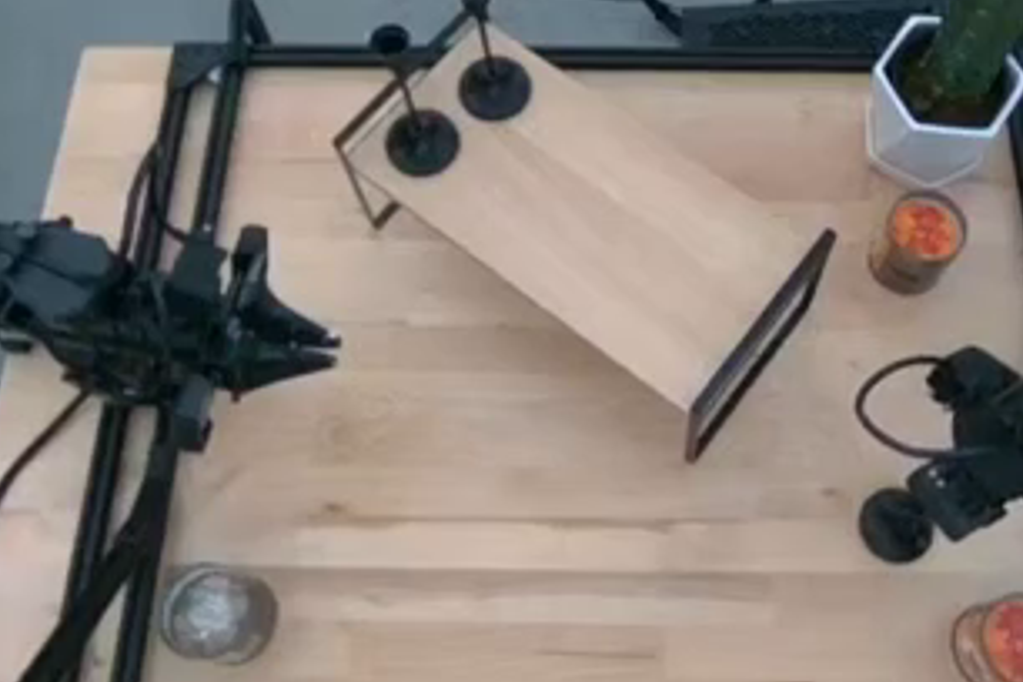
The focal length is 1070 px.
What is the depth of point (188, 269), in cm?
73.7
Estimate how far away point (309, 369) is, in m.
0.803
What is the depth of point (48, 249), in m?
0.703
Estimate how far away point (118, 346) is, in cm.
77.6
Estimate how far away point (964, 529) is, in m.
0.732
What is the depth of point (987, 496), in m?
0.749
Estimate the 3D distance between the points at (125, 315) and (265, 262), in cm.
13.3
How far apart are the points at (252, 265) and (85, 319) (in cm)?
14.0
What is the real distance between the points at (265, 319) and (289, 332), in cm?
2.0
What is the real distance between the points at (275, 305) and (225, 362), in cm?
6.3
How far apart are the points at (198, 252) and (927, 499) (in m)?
0.542
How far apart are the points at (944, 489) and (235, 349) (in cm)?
51.1
